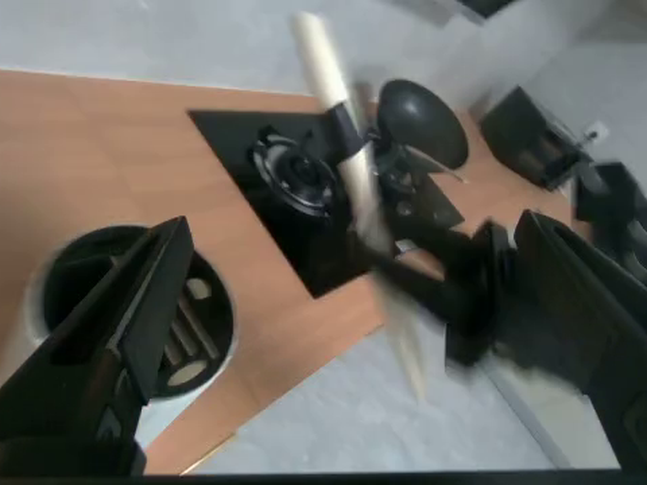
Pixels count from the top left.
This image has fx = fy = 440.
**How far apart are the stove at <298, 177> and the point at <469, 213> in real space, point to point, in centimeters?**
52.8 centimeters

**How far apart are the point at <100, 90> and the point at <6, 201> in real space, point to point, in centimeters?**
25.3 centimeters

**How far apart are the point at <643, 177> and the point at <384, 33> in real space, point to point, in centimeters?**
120.7 centimeters

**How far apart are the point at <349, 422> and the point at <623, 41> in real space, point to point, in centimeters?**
169.6 centimeters

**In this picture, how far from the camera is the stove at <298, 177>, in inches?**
31.7 inches

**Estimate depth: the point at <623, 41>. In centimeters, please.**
153.4 centimeters

